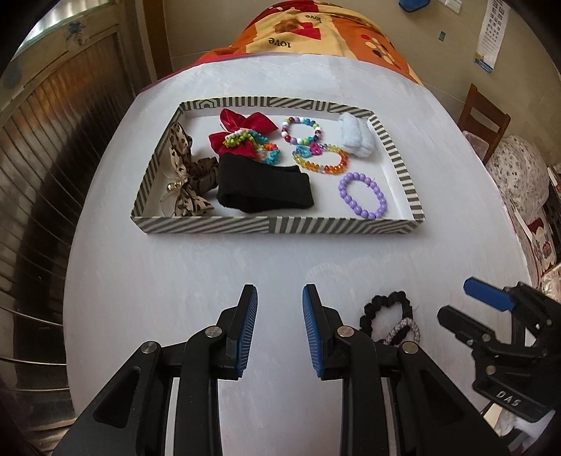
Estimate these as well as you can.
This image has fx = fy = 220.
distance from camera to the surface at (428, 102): 15 inches
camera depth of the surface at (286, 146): 11 inches
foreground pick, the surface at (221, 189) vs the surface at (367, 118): The surface at (221, 189)
